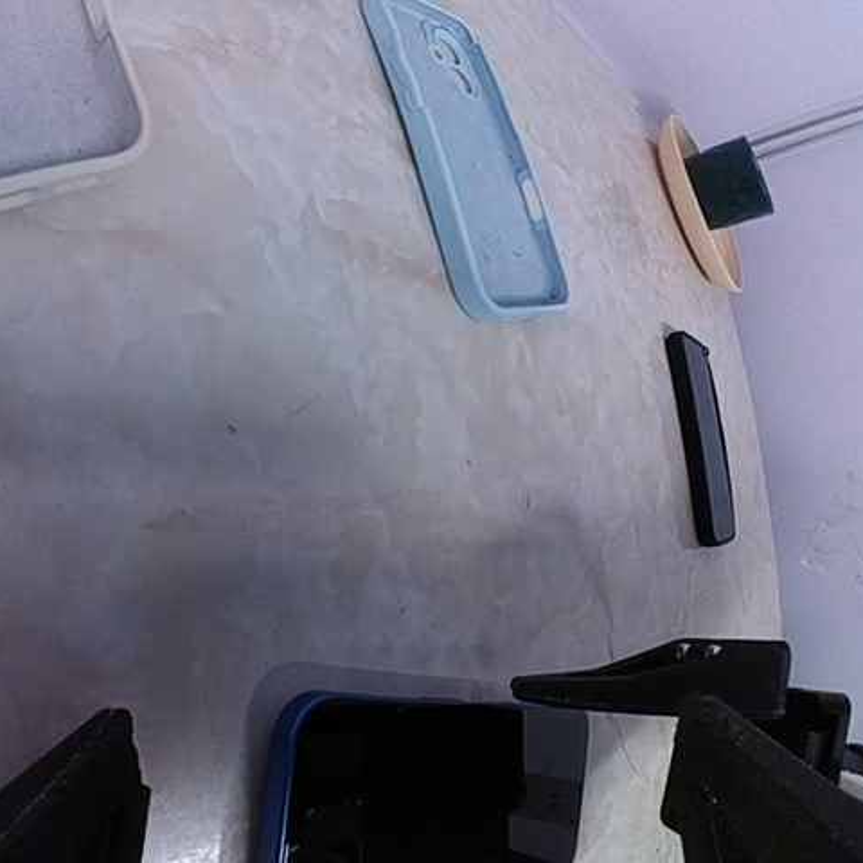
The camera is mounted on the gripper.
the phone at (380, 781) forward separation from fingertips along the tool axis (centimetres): 2.6
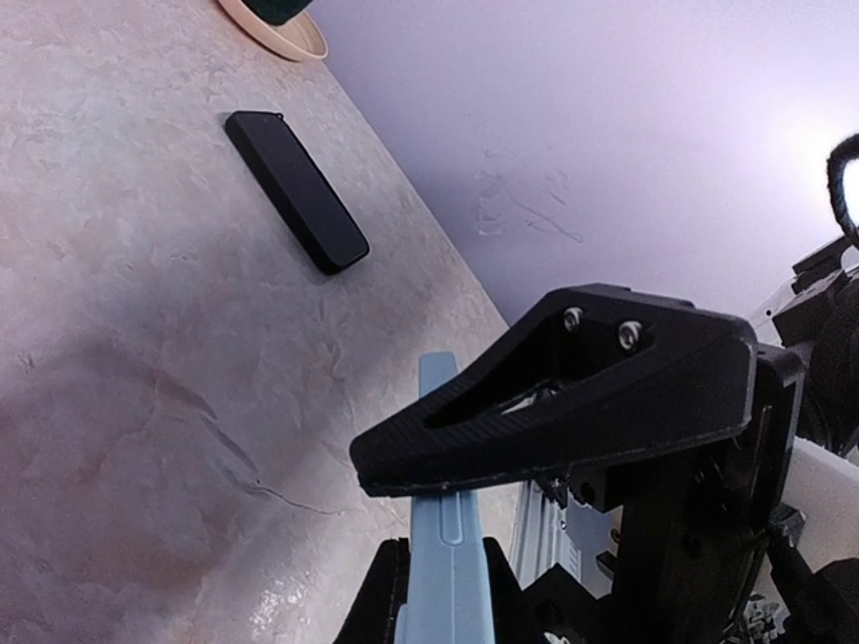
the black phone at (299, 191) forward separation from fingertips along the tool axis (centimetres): 28.8
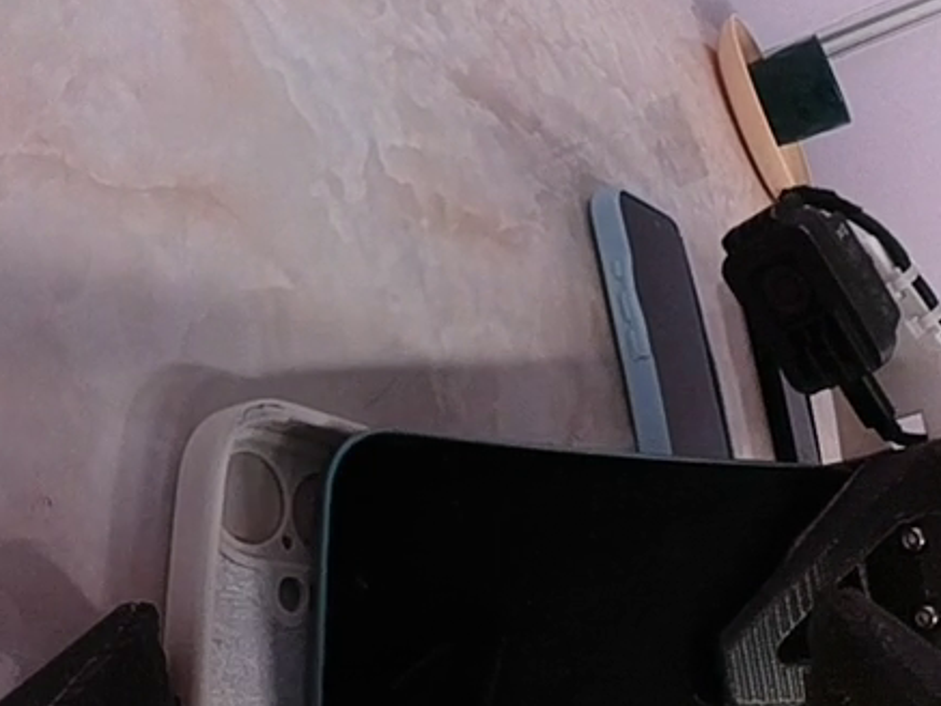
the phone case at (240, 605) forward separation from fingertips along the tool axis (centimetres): 1.3
